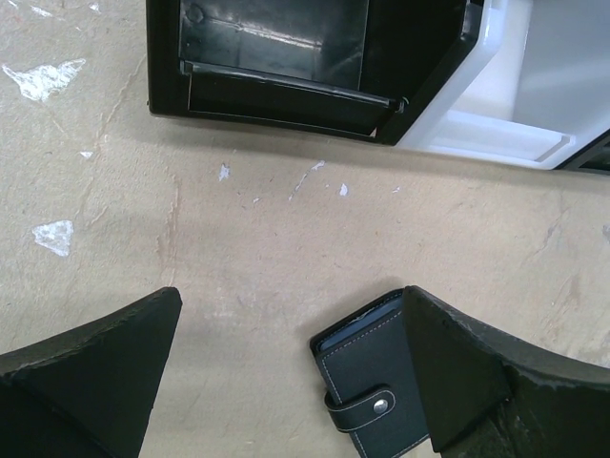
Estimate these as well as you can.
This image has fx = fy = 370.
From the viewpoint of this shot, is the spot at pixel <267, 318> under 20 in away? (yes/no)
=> Yes
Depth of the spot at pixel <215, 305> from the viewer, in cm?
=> About 20.9 cm.
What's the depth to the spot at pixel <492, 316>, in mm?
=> It's about 290 mm away.
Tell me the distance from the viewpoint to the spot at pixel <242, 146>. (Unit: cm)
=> Maybe 19.7 cm.
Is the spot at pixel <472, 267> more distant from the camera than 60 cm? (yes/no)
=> No
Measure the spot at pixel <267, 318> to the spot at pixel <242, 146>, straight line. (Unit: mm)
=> My estimate is 100 mm.
